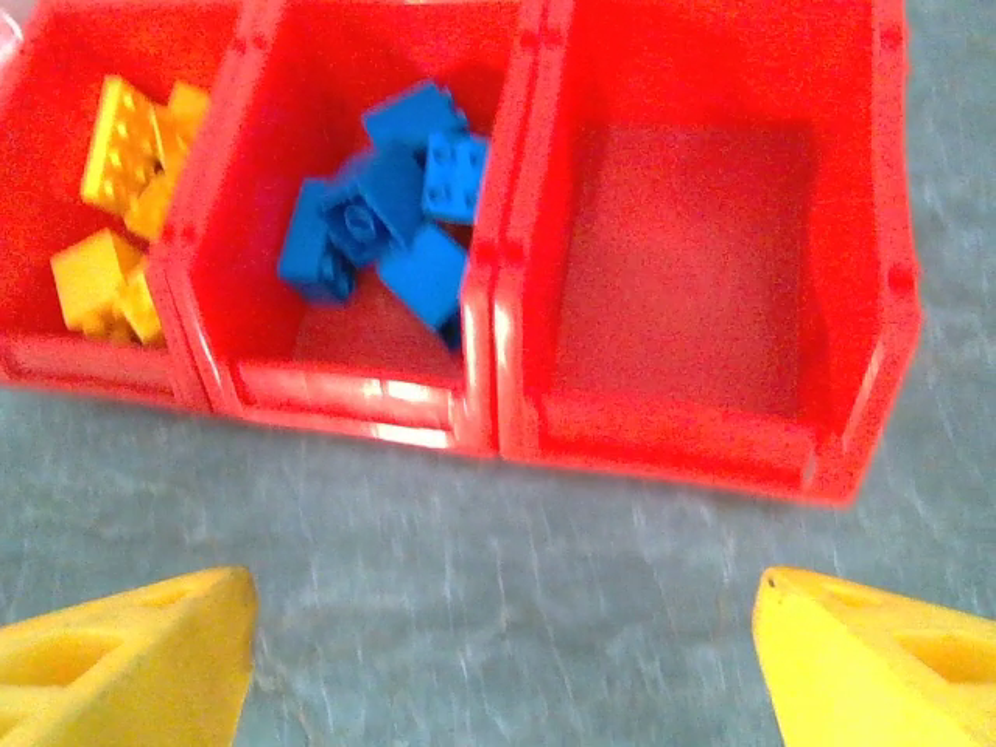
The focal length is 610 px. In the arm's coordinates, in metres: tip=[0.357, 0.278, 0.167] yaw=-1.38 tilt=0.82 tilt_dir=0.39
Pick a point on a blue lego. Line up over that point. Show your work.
Blue lego: at (455, 162)
Spot straight below the gripper: (587, 593)
Gap right in the picture ~ -0.041 m
Gap up in the picture ~ 0.166 m
Picture right, in the arm's axes = (cos(yaw), sin(yaw)) = (cos(-1.38), sin(-1.38)) = (0.190, -0.982)
Picture up, in the arm's axes = (-sin(yaw), cos(yaw)) = (0.982, 0.190)
Move = gap right * picture right + gap up * picture up = -0.041 * (0.190, -0.982) + 0.166 * (0.982, 0.190) = (0.155, 0.072) m
Target = tip + move = (0.357, 0.278) + (0.155, 0.072) = (0.512, 0.350) m
Distance to move = sqrt(0.155**2 + 0.072**2) = 0.171 m
Lined up to begin with (within 0.02 m)? 0.171 >= 0.02, so no
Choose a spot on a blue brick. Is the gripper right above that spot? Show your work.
Blue brick: at (420, 112)
Spot straight below the gripper: (587, 593)
Gap right in the picture ~ -0.061 m
Gap up in the picture ~ 0.204 m
Picture right, in the arm's axes = (cos(yaw), sin(yaw)) = (cos(-1.38), sin(-1.38)) = (0.190, -0.982)
Picture up, in the arm's axes = (-sin(yaw), cos(yaw)) = (0.982, 0.190)
Move = gap right * picture right + gap up * picture up = -0.061 * (0.190, -0.982) + 0.204 * (0.982, 0.190) = (0.189, 0.099) m
Target = tip + move = (0.357, 0.278) + (0.189, 0.099) = (0.546, 0.377) m
Distance to move = sqrt(0.189**2 + 0.099**2) = 0.213 m
Lined up (within 0.02 m)? 0.213 >= 0.02, so no
